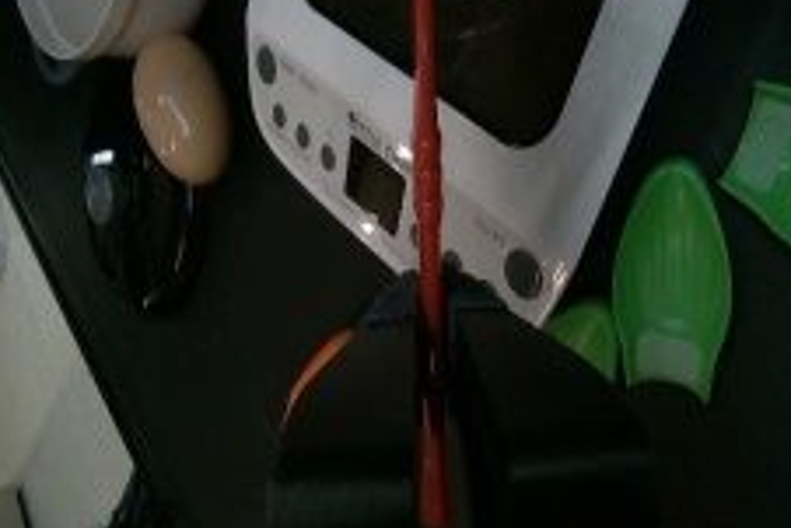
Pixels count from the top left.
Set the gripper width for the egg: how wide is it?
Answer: Somewhere near 0.04 meters.
